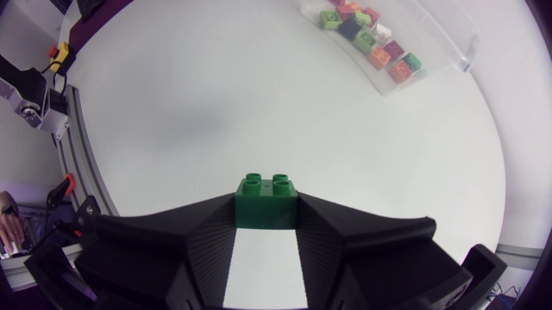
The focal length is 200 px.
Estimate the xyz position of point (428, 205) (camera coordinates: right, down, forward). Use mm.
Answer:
(284, 107, 250)

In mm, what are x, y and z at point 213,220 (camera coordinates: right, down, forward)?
(-18, 26, 61)

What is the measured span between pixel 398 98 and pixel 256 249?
33.1cm

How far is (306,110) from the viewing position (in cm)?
27.3

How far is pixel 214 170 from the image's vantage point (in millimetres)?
257

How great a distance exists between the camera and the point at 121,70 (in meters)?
0.28

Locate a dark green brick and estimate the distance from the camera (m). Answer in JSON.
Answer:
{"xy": [266, 204], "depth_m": 0.092}

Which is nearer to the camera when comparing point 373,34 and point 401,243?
point 401,243

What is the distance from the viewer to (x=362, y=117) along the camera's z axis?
0.27m

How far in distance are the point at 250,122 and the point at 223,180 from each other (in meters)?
0.09

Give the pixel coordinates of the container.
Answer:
(440,39)

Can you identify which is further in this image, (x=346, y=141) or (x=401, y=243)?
(x=346, y=141)

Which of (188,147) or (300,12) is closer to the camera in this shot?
(188,147)

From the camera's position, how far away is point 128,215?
0.796 feet

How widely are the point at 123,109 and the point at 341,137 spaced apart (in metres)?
0.36

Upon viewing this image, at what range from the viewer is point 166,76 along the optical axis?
0.28 metres

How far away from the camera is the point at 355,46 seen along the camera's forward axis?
25.7cm

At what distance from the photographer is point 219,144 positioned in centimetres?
26.3

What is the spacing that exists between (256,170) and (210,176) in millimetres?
63
